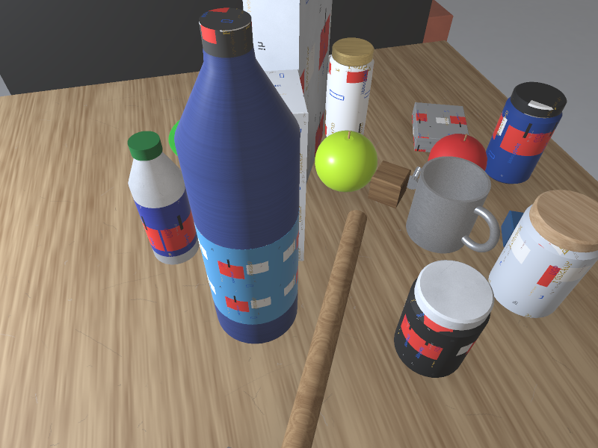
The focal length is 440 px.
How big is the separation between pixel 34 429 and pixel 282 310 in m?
0.246

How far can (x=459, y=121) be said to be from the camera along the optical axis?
2.216 ft

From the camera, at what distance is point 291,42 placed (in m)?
0.411

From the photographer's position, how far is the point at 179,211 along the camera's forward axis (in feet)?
1.532

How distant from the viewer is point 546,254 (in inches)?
15.92

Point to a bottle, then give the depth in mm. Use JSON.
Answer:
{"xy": [242, 181], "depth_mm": 286}

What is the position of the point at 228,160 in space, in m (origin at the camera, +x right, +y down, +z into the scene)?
(-0.045, -0.040, 0.277)

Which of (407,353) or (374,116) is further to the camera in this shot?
(374,116)

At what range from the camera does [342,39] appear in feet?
1.958

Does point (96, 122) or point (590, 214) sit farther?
point (96, 122)

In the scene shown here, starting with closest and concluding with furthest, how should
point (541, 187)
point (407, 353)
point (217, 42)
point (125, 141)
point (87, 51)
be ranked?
1. point (217, 42)
2. point (407, 353)
3. point (541, 187)
4. point (125, 141)
5. point (87, 51)

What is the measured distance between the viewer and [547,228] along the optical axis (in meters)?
0.395

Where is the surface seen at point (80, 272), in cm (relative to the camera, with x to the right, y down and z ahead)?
(-25.4, 5.7, 51.0)

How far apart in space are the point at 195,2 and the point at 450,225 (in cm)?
64.6

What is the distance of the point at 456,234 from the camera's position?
1.674 ft

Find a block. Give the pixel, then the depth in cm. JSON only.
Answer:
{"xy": [389, 184], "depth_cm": 56.1}

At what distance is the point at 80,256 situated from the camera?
1.726 feet

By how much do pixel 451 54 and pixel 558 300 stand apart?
0.594 meters

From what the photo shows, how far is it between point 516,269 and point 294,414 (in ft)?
0.853

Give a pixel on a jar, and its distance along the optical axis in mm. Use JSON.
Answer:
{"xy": [523, 131], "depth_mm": 553}
